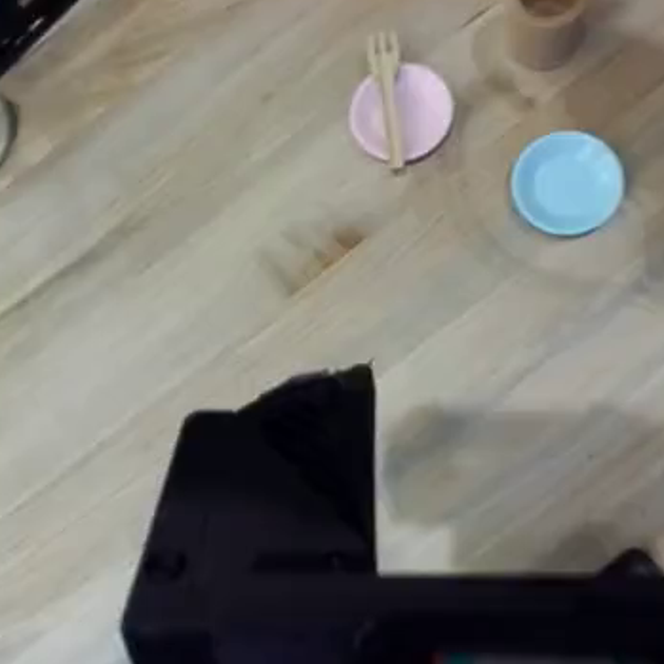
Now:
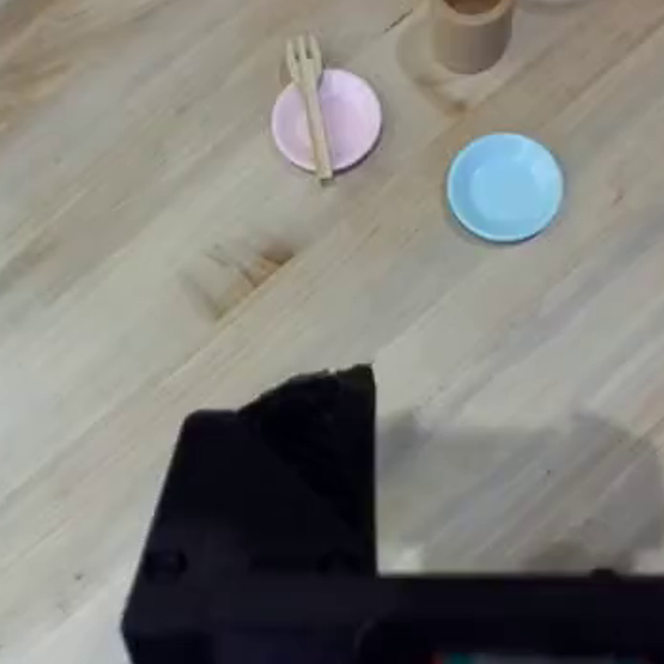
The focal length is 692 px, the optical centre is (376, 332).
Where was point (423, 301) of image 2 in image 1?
[482, 288]
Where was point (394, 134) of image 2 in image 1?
[465, 127]
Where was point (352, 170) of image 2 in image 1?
[422, 161]
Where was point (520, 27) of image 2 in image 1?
[593, 26]
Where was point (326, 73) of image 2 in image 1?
[403, 67]
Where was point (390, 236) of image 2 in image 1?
[455, 225]
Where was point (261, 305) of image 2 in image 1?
[331, 284]
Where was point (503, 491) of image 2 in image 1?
[547, 470]
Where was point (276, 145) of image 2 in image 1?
[353, 134]
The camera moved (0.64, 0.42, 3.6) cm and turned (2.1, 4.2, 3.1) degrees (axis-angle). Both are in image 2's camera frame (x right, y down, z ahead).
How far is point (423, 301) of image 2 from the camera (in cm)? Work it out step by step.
Match in image 1: (482, 288)
Lens distortion: small
Without the rotation = (482, 288) rotated by (-2.1, -4.2, -3.1) degrees = (429, 309)
Shift in y = 309 - 301 = 8 px, too small to triangulate
Estimated depth ≈ 47.6 cm
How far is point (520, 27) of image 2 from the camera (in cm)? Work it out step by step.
Match in image 1: (593, 26)
Lens distortion: small
Without the rotation = (593, 26) rotated by (-2.1, -4.2, -3.1) degrees = (520, 52)
Shift in y = 52 - 27 = 25 px
Pixels from centre = 52 - 332 = -280 px
Depth = (focal length * move down - pixels from centre * move ahead) / shift = (692 * 0.42 - (-280) * 3.6) / 25 = (290.64 - (-1008)) / 25 = 1298.64 / 25 = 51.9 cm
